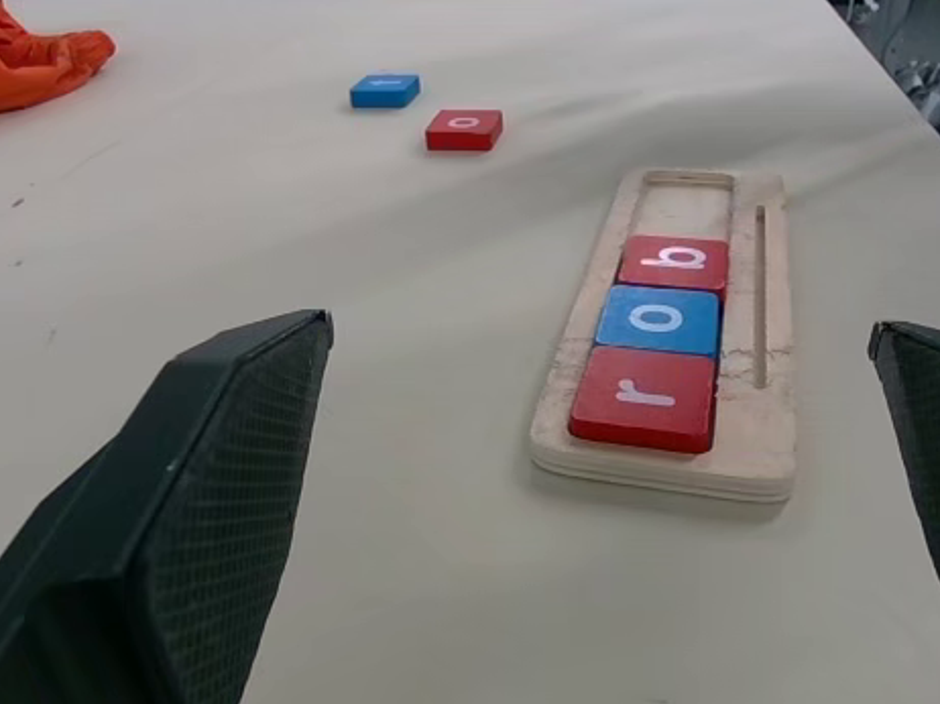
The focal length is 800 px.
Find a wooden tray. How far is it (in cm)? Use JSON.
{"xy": [737, 208], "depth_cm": 30.0}
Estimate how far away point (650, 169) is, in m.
0.342
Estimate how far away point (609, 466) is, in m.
0.183
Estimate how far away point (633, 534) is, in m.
0.169
